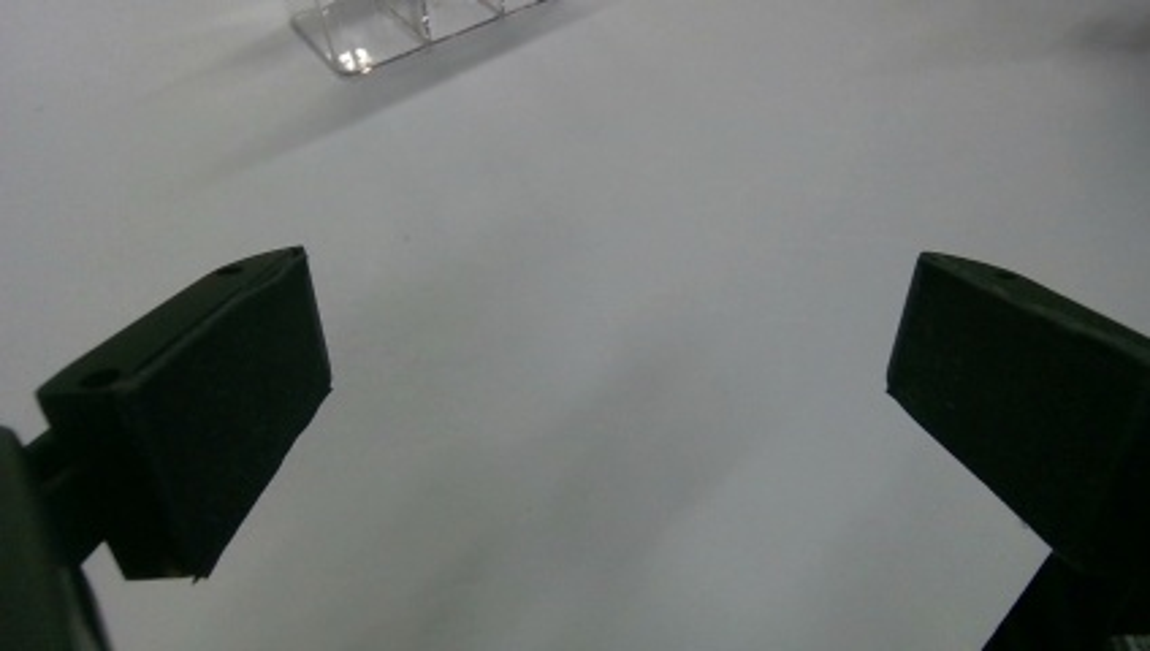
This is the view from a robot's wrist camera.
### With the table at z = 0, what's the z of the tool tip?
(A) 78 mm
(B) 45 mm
(A) 78 mm

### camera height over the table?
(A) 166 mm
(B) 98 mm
(A) 166 mm

